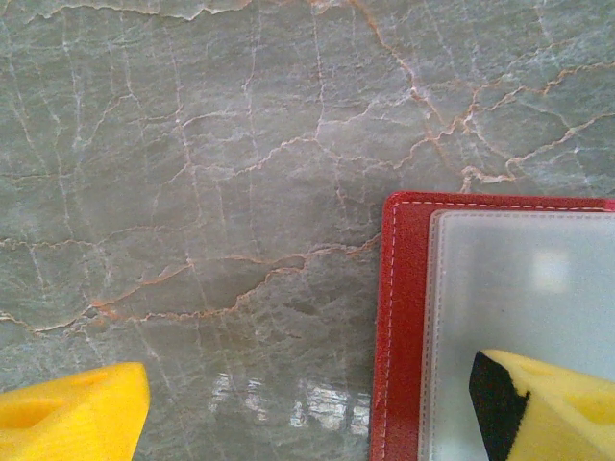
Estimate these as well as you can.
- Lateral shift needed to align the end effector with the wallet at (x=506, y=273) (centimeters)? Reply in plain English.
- Approximately 5.5 cm right.
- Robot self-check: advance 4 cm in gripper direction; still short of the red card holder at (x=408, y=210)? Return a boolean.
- false
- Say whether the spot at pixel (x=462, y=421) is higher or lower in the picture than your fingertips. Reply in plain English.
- The spot at pixel (x=462, y=421) is lower in the picture.
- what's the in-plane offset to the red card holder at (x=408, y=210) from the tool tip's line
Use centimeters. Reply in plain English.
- Approximately 2.8 cm right and 3.1 cm up.
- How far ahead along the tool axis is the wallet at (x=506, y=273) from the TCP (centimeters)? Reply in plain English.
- Something like 2.1 cm.
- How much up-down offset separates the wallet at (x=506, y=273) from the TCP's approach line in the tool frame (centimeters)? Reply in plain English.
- Looks like 1.6 cm up.
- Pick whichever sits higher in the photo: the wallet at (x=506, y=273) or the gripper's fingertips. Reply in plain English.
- In the photo, the wallet at (x=506, y=273) appears higher than the gripper's fingertips.
